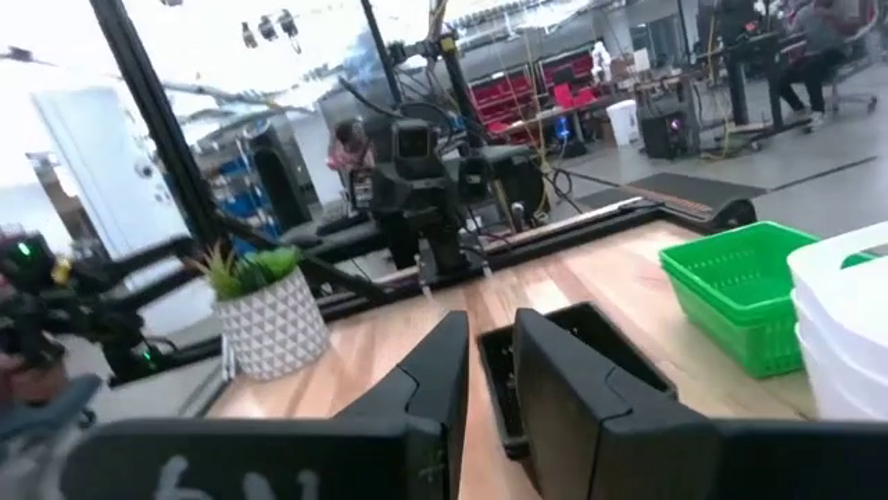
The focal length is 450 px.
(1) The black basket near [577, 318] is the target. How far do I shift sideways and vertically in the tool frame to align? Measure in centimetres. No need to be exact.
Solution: You'd move 11 centimeters to the right and 15 centimeters down.
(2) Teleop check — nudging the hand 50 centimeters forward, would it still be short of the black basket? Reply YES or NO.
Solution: NO
